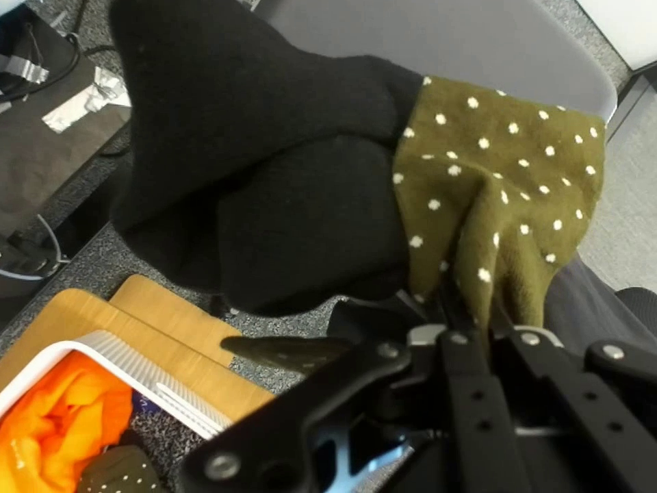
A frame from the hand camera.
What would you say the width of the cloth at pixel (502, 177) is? That'd be about 6.7 cm.
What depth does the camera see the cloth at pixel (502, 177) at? About 16.8 cm.
